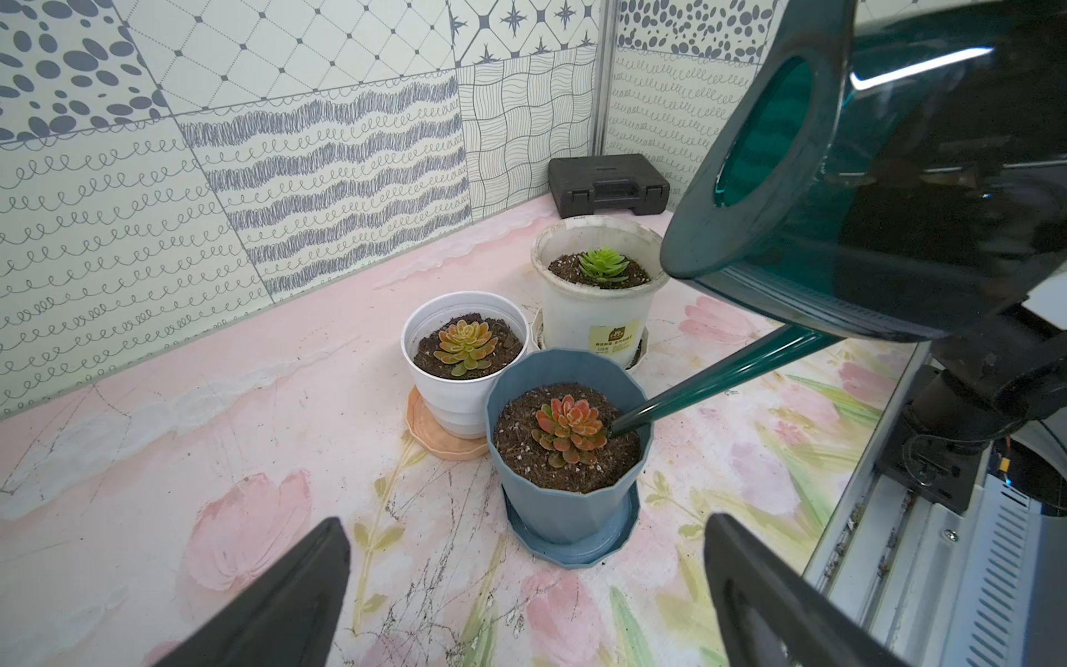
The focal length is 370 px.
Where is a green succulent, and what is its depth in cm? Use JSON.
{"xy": [602, 262], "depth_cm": 45.9}
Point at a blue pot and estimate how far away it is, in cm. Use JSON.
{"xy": [564, 517], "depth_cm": 28.1}
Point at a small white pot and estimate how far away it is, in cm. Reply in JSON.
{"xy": [453, 399], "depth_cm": 35.2}
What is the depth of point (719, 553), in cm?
8.9
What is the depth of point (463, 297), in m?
0.434
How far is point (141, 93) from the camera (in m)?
0.436
